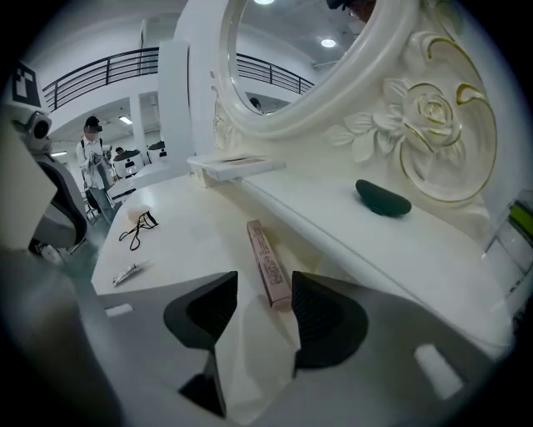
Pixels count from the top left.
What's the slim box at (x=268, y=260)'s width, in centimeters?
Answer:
Close to 2.3 centimeters.
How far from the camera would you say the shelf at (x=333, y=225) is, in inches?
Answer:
Approximately 3.0 inches.
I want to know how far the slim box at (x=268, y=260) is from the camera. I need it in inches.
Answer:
Maybe 5.3 inches.
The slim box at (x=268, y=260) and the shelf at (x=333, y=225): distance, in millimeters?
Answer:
~85 millimeters
